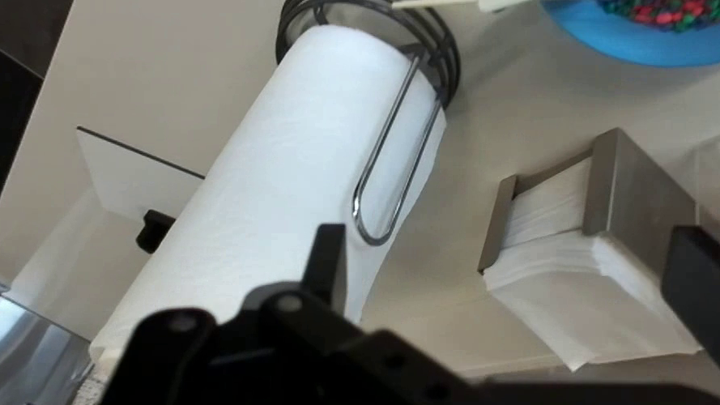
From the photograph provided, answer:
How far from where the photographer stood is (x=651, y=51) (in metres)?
0.36

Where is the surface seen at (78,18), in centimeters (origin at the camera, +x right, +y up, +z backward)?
(-29.1, 19.1, -62.9)

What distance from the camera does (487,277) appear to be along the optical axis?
520 millimetres

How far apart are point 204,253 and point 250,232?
0.03 m

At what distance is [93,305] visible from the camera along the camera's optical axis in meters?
1.43

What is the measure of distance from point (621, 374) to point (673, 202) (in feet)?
0.59

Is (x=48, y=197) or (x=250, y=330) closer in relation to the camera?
(x=250, y=330)

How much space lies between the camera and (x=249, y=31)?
0.56m

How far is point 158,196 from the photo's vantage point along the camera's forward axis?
87.8 centimetres

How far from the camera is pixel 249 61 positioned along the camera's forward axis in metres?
0.59

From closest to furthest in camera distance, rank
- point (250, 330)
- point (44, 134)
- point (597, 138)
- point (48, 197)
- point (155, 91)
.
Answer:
point (250, 330) → point (597, 138) → point (155, 91) → point (44, 134) → point (48, 197)

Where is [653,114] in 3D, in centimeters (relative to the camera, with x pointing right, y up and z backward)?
(23.6, 7.1, -46.5)

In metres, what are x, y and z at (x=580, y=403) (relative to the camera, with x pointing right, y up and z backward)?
(0.034, -0.031, -0.090)

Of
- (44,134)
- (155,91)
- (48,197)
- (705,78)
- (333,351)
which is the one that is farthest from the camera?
(48,197)

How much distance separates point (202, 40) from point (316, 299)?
522mm

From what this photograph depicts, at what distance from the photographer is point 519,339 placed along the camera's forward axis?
0.69m

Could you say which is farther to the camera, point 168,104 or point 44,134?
point 44,134

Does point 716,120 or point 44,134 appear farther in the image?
point 44,134

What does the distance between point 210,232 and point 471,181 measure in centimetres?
33.8

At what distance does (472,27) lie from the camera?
45.8 centimetres

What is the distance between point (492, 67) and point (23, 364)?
153.9cm

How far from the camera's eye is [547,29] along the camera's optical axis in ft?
1.43

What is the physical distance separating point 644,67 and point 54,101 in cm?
69.0
